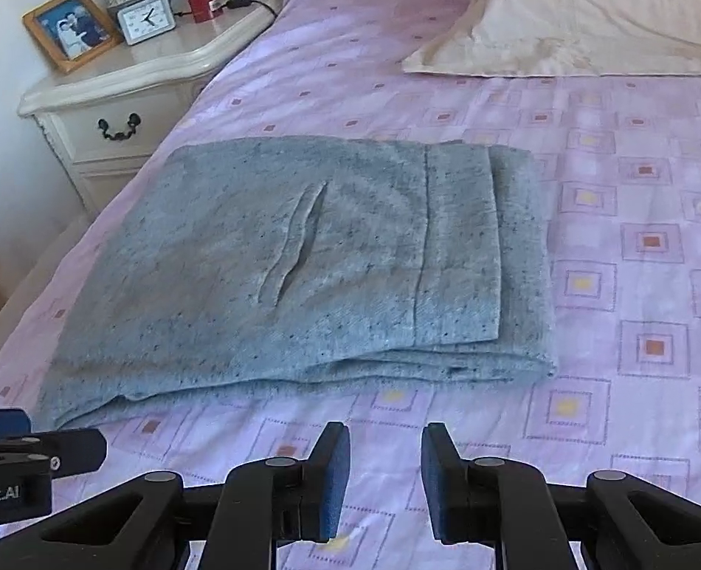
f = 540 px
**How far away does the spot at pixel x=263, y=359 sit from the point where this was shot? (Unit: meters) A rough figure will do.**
Roughly 0.27 meters from the viewpoint.

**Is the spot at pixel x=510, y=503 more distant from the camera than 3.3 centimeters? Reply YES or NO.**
YES

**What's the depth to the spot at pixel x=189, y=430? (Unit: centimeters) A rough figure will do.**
Around 28 centimeters.

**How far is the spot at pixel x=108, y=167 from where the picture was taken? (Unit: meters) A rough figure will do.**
Close to 1.06 meters.

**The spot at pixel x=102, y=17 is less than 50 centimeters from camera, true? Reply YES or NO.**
NO

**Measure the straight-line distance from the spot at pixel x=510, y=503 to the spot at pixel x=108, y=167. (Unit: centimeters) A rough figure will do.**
It comes to 116 centimeters.

